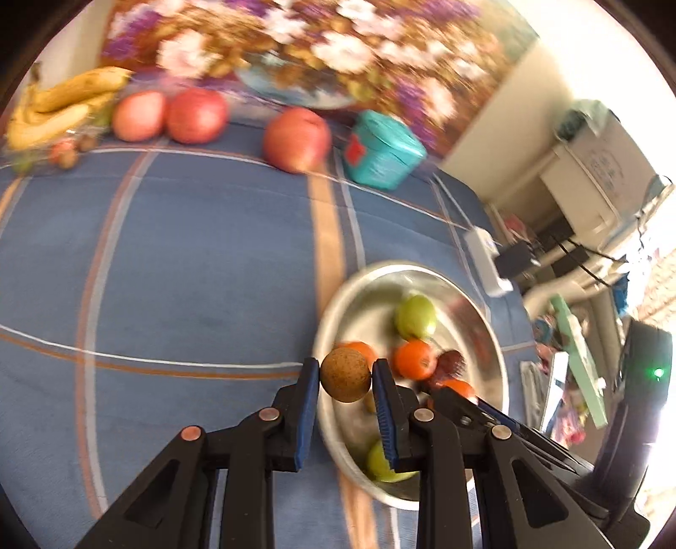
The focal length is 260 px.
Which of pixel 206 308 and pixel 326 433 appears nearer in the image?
pixel 326 433

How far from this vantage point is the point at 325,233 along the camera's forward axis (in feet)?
0.81

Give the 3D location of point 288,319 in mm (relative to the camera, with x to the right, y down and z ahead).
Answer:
(-41, 18, 199)

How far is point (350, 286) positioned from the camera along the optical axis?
20.3 cm

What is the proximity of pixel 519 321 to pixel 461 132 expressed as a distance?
0.34m

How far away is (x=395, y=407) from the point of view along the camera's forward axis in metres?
0.08

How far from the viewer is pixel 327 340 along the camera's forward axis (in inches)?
6.92

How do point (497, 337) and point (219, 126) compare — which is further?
point (497, 337)

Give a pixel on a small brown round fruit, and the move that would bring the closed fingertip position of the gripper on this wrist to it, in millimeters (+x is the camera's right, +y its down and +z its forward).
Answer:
[345,375], offset (2, 0, -19)

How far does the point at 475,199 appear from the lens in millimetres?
520

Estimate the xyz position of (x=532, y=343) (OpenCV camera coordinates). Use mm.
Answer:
(355, 88, 382)

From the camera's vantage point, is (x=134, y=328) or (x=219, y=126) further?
(x=219, y=126)

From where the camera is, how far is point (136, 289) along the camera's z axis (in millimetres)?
151

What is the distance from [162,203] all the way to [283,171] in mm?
138

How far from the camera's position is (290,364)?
18.5cm

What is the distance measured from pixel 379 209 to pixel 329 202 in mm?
71

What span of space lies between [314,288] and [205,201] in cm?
13.1

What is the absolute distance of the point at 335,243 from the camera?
0.25 m
